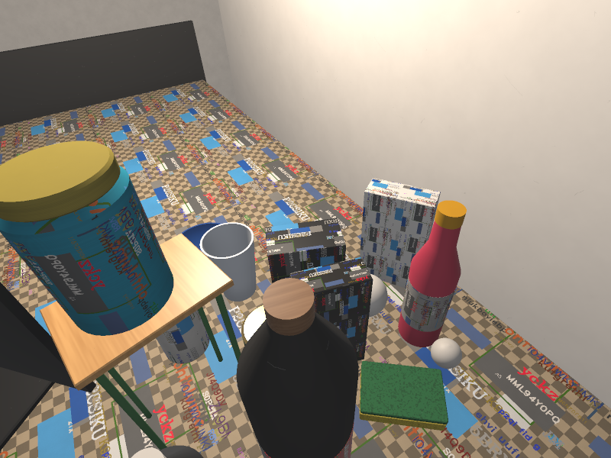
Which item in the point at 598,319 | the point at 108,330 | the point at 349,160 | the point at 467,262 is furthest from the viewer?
the point at 349,160

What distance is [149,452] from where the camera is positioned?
26.3 cm

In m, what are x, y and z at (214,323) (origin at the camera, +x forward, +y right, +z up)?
(0.565, -0.145, -0.150)

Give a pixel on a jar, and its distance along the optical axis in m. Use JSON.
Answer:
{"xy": [85, 235], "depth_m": 0.221}

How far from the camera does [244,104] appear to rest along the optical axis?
1539 millimetres

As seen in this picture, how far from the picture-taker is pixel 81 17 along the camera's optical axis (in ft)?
7.31

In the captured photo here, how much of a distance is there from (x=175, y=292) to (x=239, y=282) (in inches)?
9.62

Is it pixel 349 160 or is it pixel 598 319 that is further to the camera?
pixel 349 160

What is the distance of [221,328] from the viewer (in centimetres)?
55.7

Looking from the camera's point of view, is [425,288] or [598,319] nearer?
[425,288]

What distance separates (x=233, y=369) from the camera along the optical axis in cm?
50.5

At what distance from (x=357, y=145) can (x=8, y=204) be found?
81.2cm

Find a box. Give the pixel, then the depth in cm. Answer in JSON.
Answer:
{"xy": [395, 227], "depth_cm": 52.8}

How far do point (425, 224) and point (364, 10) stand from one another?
1.621 ft

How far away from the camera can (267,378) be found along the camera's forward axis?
0.728 ft

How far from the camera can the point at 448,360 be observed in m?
0.47

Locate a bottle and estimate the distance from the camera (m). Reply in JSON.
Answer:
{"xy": [299, 378], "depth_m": 0.216}

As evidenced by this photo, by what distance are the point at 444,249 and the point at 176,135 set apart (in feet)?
3.03

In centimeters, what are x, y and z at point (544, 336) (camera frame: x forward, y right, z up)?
(64.4, 43.3, -19.4)

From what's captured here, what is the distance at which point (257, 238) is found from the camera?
0.71 meters
